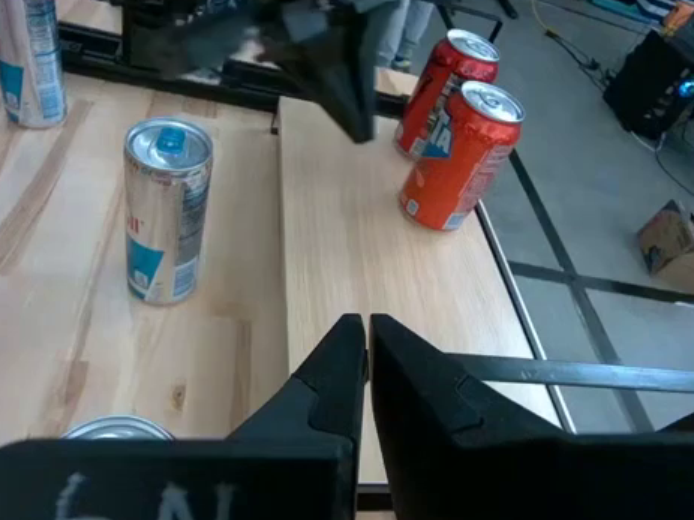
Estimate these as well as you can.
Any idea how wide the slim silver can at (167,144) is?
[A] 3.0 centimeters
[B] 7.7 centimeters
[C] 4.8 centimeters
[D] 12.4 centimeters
[C] 4.8 centimeters
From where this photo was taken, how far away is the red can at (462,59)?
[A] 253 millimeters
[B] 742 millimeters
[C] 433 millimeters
[C] 433 millimeters
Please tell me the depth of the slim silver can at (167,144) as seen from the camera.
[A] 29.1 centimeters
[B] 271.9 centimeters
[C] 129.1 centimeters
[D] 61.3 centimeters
[A] 29.1 centimeters
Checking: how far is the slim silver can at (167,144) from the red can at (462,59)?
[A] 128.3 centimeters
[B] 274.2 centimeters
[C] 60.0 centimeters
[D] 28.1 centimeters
[D] 28.1 centimeters
